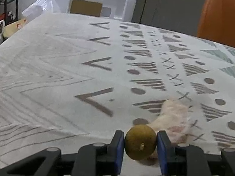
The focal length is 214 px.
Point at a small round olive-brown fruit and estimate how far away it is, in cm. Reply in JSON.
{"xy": [141, 143], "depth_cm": 13.5}
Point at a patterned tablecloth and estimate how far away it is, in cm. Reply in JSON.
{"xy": [35, 71], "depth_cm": 24.7}
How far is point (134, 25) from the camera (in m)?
0.477
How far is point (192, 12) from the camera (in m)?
1.636
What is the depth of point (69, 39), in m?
0.347
